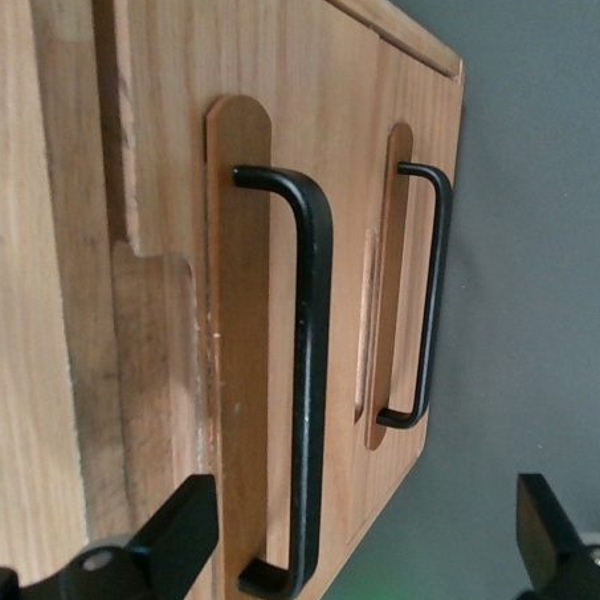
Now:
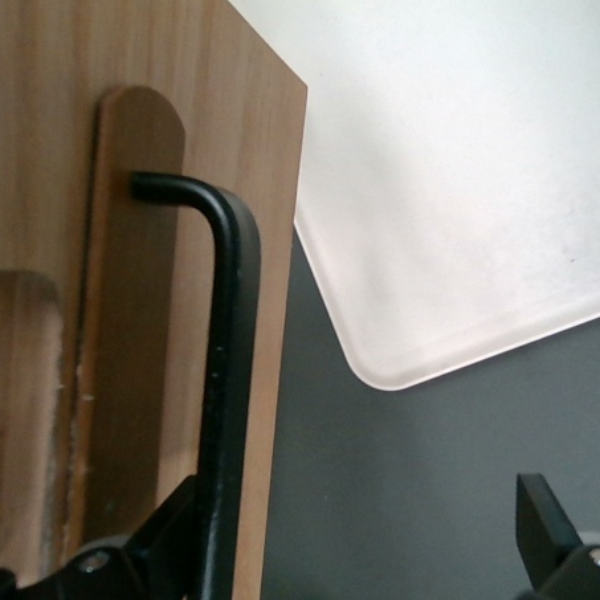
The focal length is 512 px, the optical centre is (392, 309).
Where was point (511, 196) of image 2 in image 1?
out of view
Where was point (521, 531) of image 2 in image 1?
on the gripper
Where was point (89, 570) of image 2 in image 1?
on the gripper
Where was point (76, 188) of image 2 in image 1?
moved
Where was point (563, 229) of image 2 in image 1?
out of view
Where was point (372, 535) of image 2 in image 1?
out of view
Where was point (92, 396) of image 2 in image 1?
moved
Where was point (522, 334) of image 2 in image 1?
out of view
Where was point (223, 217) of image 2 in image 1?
moved
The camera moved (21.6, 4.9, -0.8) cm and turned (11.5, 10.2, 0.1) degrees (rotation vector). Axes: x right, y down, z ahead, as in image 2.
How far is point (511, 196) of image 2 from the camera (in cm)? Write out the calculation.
Match in image 1: out of view, so can't triangulate
Depth ≈ 36.5 cm
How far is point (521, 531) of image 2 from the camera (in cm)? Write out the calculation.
Match in image 1: it moves with the camera, so can't triangulate
Depth ≈ 12.9 cm
